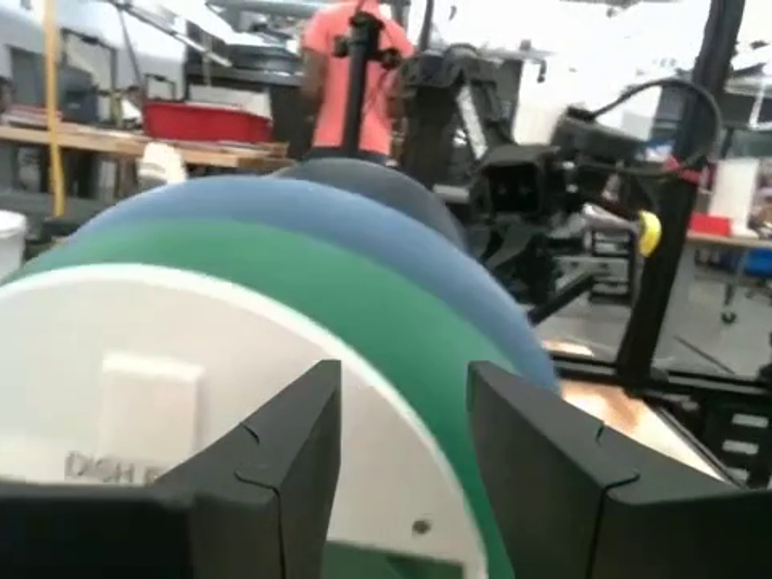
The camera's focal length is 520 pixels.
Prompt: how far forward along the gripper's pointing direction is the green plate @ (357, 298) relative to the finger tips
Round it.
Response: Around 4 cm.

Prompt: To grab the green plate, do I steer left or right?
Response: Left.

